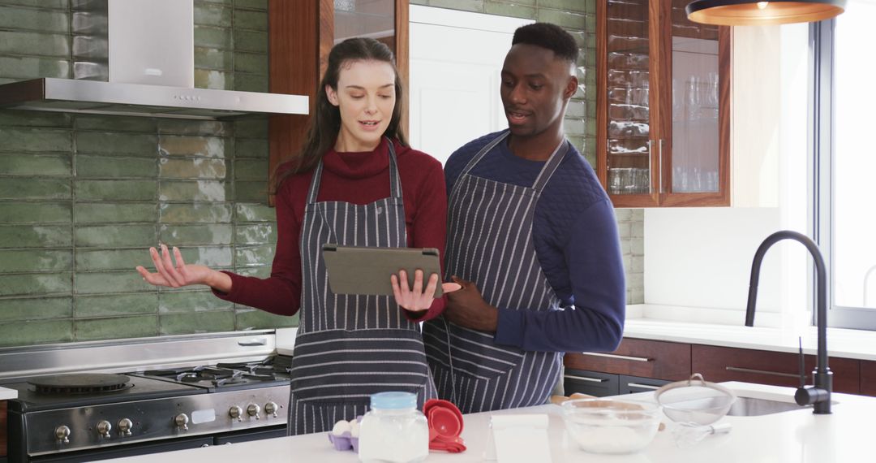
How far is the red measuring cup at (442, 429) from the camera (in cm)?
184.3
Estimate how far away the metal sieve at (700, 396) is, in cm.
195.5
